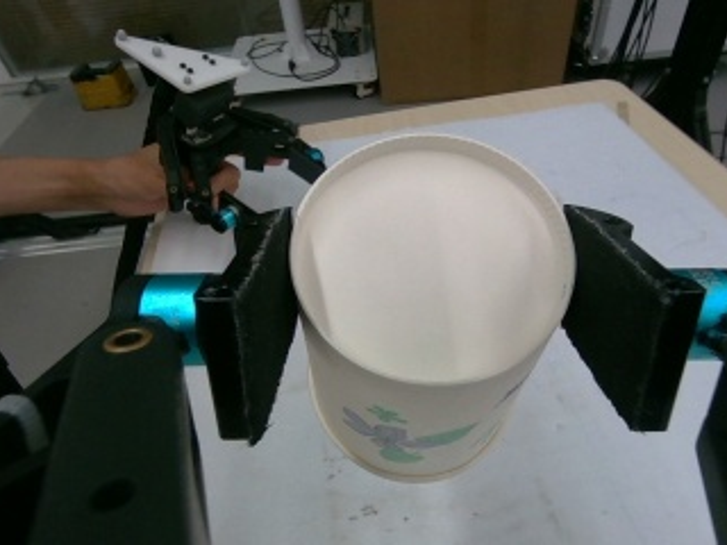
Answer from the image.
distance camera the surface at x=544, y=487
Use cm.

~27.2 centimeters

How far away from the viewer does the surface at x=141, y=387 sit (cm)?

~6.3 centimeters

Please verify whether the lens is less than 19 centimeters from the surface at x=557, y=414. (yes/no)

no

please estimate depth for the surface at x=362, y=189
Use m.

~0.104 meters

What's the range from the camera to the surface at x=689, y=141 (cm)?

~53.2 centimeters

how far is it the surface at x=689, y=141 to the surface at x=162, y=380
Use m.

~0.631 meters

